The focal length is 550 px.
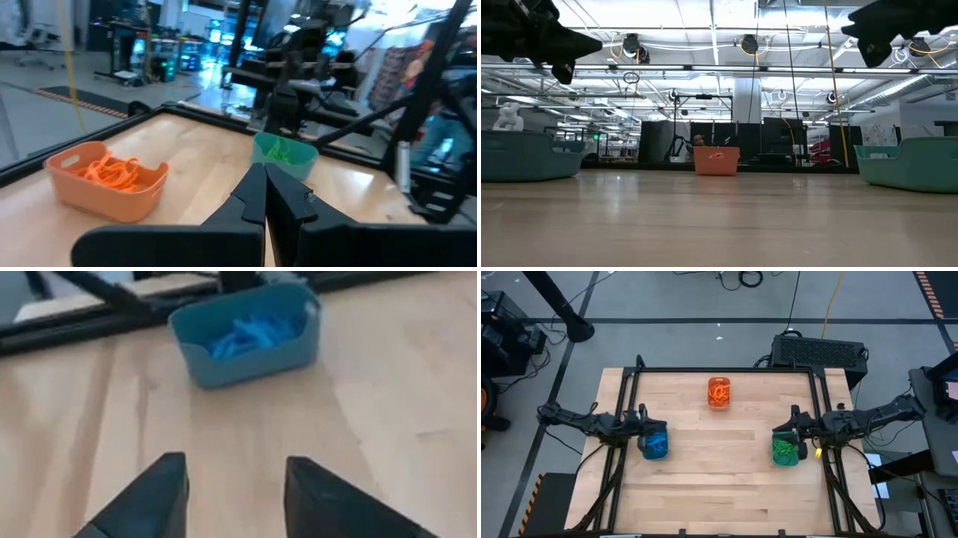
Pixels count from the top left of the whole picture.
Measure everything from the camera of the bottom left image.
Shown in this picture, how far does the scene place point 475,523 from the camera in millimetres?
389

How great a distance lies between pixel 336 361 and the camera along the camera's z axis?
58.5 cm

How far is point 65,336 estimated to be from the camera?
733 mm

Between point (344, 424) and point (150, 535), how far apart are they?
0.439 meters

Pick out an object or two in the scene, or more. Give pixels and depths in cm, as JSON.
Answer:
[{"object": "blue basket", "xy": [236, 365], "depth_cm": 56.2}]

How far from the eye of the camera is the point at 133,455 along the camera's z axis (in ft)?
1.672

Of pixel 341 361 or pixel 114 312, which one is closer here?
pixel 341 361

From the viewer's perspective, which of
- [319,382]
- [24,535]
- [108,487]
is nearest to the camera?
[24,535]

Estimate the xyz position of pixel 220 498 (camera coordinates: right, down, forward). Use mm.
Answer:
(-15, 74, 446)

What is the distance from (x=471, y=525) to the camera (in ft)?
1.274

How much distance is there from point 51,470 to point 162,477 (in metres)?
0.451

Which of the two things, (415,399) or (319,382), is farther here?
(319,382)

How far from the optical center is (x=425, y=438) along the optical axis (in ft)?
1.529

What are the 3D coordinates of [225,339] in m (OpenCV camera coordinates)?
(-0.015, -0.071, 0.606)

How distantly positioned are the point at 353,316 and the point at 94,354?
0.324 m

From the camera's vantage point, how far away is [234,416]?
0.536m

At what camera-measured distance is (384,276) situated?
729 mm

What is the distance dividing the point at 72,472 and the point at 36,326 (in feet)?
1.157
